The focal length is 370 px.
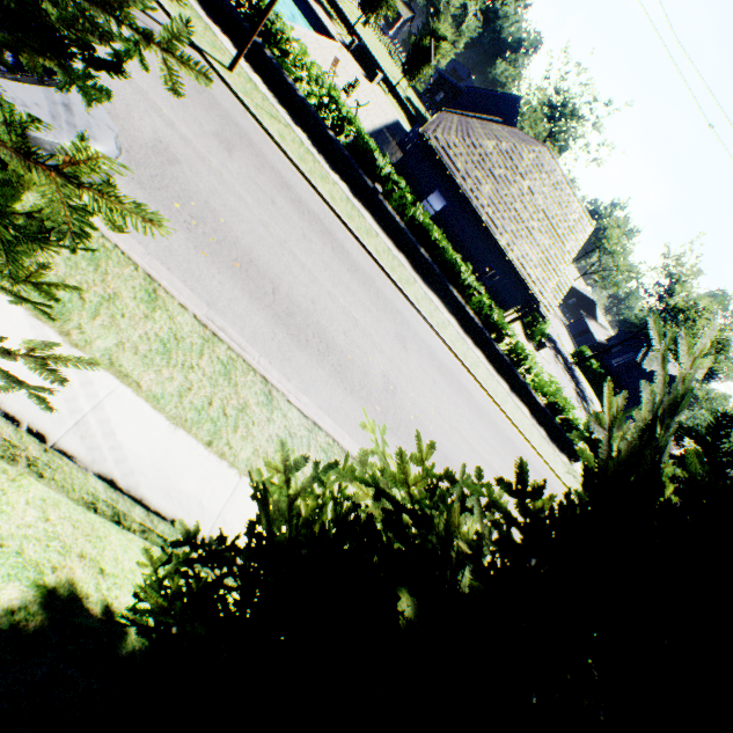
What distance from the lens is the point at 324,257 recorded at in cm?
1179

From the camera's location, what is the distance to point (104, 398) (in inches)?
198

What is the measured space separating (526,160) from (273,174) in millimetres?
15274

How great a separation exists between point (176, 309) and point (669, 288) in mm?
59315

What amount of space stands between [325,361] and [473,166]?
49.4 feet

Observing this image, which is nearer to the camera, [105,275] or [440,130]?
[105,275]

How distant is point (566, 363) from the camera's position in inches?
1833

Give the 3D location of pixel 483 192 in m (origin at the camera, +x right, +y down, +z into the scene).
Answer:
(5.98, -8.89, 18.90)

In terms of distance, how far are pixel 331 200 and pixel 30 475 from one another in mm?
12710

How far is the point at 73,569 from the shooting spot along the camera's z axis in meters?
3.54

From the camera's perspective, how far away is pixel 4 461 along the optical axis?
13.4ft

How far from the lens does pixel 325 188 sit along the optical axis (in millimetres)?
14273

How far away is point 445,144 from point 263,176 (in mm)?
10719

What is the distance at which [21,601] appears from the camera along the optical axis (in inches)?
118

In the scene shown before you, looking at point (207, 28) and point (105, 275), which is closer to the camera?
point (105, 275)

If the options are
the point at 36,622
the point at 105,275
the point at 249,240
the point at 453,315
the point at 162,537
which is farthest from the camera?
the point at 453,315

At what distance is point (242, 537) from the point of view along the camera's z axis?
555cm

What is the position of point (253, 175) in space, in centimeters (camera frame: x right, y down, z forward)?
(-333, -561, 1084)

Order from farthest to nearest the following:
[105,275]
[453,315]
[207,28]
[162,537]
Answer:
[453,315], [207,28], [105,275], [162,537]

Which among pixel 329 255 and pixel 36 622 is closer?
pixel 36 622

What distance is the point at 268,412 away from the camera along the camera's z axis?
702 cm

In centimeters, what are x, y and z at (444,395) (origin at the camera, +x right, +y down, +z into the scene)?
(287, 107, 1372)

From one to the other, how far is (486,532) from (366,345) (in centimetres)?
857
